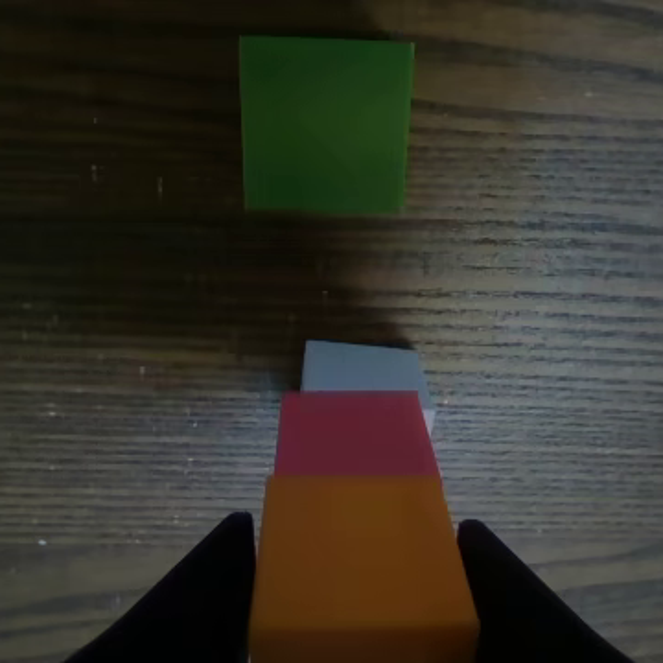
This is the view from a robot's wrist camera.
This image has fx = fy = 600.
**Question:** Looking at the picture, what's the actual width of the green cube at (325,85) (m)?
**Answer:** 0.025 metres

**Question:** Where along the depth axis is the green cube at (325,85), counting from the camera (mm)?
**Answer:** 88 millimetres

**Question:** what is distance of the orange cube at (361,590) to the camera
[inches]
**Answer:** 2.8 inches

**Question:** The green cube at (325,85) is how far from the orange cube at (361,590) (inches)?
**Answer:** 2.7 inches

